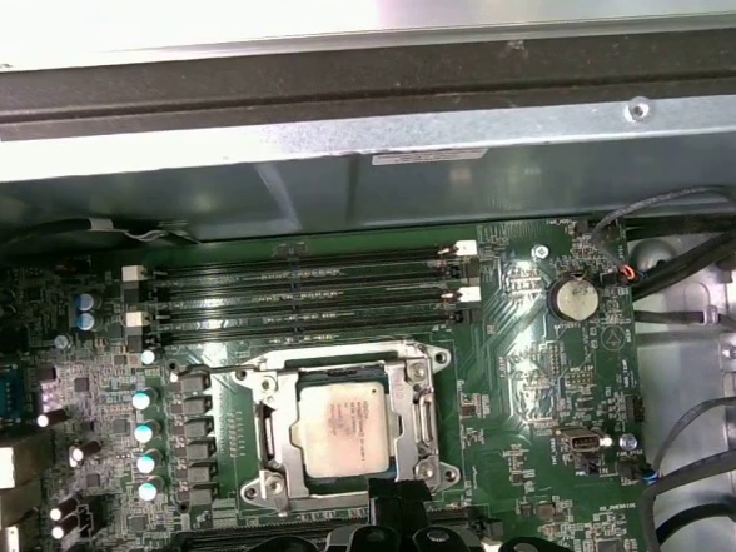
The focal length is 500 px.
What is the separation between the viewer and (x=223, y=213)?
0.19 meters

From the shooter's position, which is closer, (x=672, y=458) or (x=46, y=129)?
(x=46, y=129)

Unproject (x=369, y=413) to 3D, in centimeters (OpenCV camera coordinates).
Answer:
(0.1, 6.2, 22.3)

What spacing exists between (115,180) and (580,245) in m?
0.20

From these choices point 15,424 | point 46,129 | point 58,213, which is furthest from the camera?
point 15,424

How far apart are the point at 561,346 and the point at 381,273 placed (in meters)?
0.09

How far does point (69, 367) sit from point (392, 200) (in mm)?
169

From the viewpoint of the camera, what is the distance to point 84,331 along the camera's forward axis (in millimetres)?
227

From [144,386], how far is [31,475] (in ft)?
0.19

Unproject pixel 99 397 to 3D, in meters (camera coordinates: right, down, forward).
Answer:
(-0.125, 0.057, 0.225)

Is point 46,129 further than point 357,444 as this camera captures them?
No

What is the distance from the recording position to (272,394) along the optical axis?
225 millimetres

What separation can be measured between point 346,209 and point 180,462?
0.14m

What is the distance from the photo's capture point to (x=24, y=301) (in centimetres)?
22.6

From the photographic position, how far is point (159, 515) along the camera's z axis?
223 mm

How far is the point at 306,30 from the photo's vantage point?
0.26 meters

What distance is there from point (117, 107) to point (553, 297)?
0.20 m

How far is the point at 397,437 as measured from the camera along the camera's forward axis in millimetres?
224

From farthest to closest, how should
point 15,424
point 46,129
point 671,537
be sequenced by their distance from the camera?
point 671,537 > point 15,424 > point 46,129

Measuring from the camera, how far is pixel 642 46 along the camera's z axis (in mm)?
89

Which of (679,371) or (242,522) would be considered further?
(679,371)

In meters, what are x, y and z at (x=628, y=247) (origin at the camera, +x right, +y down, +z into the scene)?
(0.136, -0.015, 0.260)

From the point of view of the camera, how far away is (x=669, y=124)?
91mm
